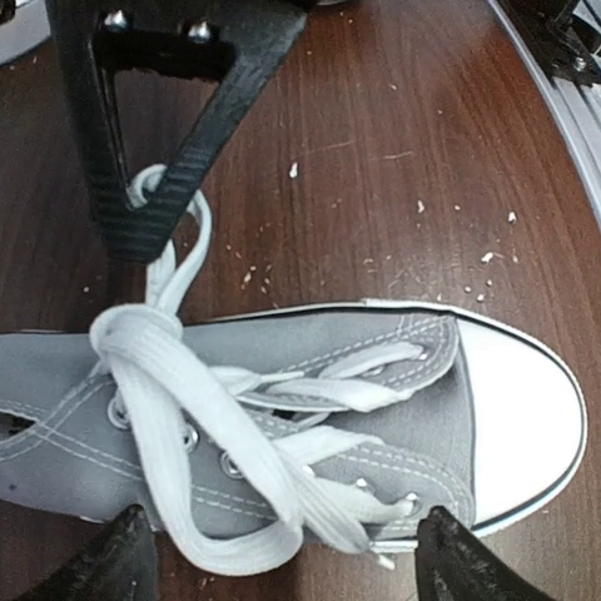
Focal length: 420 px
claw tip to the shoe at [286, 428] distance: 3 cm.
